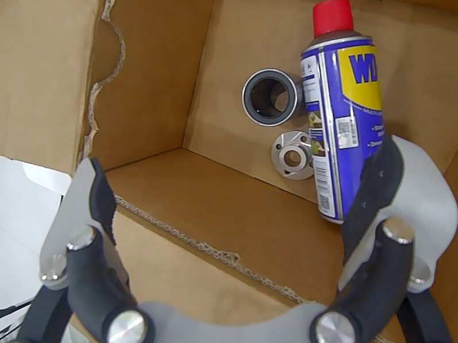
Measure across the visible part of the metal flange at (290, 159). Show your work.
Physical size ≈ 5.5 cm
Endpoints: (288, 131), (293, 180)
Size in pixels = √((293 − 288)² + (180 − 131)²) = 49 px
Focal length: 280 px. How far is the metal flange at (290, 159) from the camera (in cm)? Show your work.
Depth = focal length × physical size / size in pixels = 280 × 5.5 / 49 = 31.4 cm
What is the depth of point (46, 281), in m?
0.074
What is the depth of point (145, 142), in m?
0.306
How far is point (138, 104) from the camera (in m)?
0.276
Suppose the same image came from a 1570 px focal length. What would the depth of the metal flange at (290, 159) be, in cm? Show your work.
Depth = focal length × physical size / size in pixels = 1570 × 5.5 / 49 = 176.2 cm
